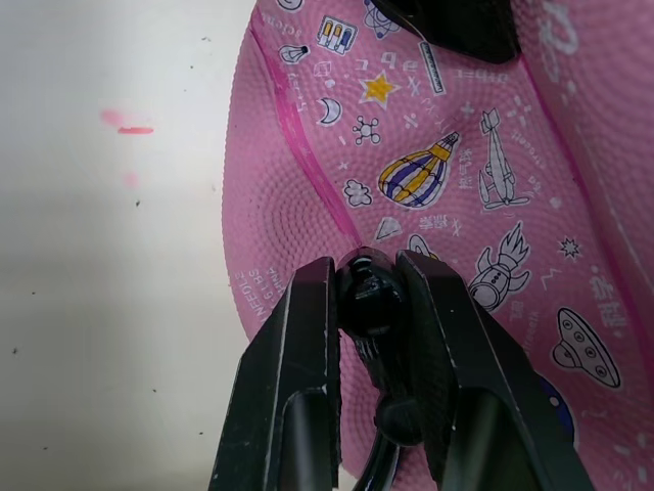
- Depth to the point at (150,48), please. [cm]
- 18.2 centimeters
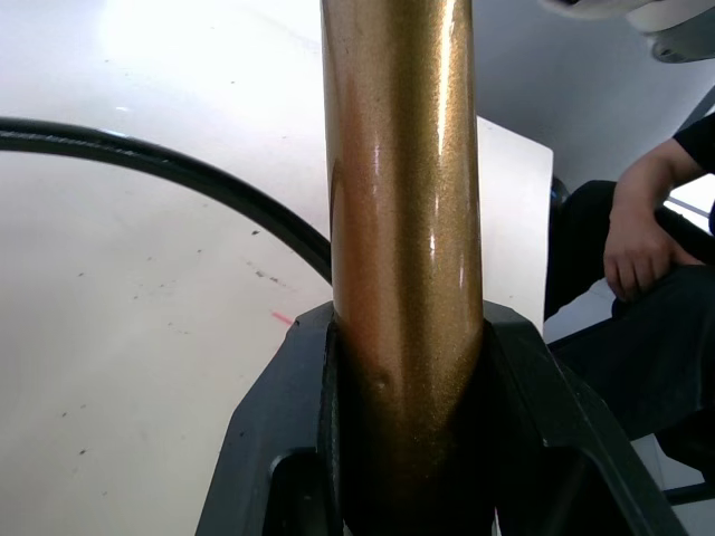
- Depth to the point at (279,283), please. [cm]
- 22.5 centimeters
